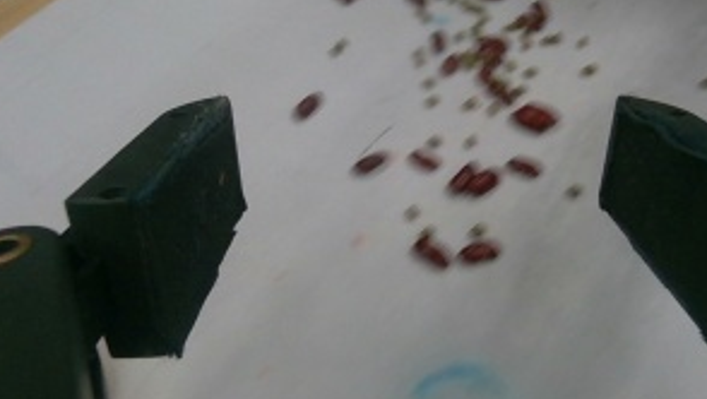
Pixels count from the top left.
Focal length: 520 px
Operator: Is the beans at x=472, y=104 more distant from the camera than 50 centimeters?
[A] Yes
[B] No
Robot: B
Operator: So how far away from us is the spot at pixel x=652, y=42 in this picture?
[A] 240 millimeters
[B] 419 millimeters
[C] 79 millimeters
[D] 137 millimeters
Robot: A
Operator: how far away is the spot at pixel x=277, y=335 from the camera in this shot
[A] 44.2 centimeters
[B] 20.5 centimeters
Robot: B
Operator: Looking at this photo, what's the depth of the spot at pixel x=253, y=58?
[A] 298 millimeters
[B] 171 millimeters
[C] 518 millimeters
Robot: A
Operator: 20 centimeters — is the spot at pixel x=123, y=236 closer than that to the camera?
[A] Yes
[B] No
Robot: A
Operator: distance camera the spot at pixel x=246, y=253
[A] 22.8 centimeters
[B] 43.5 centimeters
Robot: A
